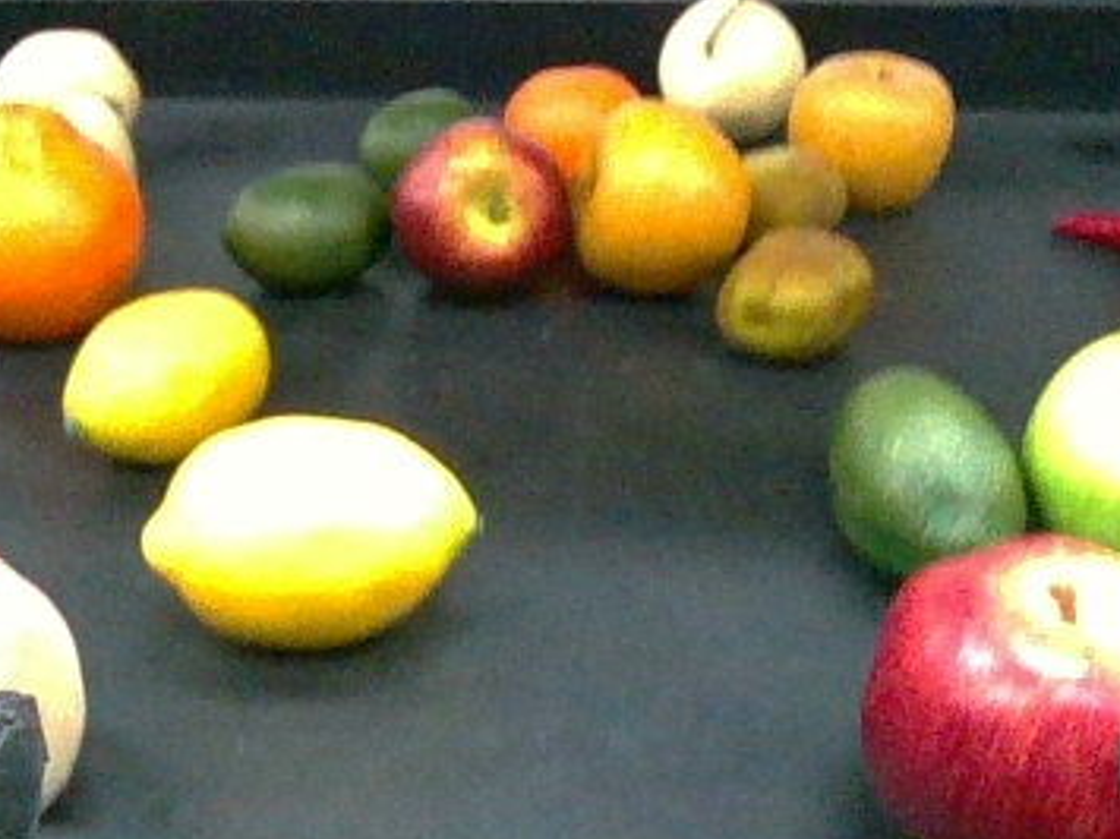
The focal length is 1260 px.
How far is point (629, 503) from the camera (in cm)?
45.0
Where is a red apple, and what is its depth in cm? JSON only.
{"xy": [1055, 698], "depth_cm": 25.2}
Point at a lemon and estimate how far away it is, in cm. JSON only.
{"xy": [307, 528], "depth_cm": 35.4}
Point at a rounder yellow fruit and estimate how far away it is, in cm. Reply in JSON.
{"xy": [162, 370], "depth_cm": 45.6}
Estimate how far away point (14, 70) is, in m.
0.741
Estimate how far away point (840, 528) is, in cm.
43.1
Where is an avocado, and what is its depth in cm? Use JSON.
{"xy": [929, 468], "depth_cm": 38.6}
